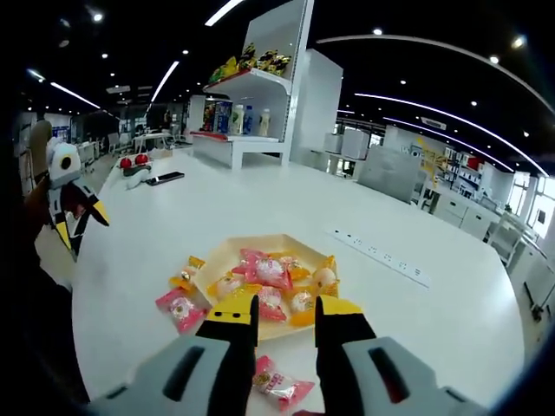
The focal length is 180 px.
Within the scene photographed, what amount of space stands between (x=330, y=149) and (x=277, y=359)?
2666 millimetres

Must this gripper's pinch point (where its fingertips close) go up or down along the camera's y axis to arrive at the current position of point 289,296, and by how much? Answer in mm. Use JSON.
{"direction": "down", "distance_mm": 62}

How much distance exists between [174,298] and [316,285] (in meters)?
0.202

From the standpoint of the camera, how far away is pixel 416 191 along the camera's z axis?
1.707 m

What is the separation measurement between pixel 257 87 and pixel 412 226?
112.6 cm

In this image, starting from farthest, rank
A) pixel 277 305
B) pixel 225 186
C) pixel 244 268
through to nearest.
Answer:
pixel 225 186, pixel 244 268, pixel 277 305

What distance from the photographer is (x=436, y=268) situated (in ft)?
1.069

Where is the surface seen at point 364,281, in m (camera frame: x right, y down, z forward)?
(0.145, 0.132, 0.294)

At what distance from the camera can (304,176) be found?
93.4 cm

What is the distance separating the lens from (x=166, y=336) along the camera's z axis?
146 millimetres

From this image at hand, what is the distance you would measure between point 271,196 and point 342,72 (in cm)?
371.7

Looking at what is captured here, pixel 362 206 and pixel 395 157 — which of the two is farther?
pixel 395 157

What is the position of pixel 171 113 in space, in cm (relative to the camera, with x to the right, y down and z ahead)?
(-419.2, -354.0, 508.4)

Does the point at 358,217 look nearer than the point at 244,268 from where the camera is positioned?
No

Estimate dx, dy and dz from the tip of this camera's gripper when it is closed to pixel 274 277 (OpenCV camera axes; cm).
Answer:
(-2.6, 3.8, 10.7)

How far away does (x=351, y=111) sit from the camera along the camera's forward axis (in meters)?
5.468

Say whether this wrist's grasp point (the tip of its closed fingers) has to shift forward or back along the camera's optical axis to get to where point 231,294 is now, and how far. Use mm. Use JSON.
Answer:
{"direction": "forward", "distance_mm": 80}

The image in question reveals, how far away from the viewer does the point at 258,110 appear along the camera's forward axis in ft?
3.569

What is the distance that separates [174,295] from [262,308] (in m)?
0.123

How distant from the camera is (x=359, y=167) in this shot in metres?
2.194

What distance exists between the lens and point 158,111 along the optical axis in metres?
4.716

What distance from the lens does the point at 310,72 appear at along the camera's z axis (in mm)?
2292

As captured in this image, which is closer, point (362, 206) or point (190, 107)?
point (362, 206)

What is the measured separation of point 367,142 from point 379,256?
93.85 inches

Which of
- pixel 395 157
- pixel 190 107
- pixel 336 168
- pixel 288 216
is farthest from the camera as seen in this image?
pixel 190 107

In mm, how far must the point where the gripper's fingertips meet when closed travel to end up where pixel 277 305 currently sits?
101

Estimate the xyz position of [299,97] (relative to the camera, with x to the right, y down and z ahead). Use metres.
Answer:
(0.215, -1.658, 2.347)
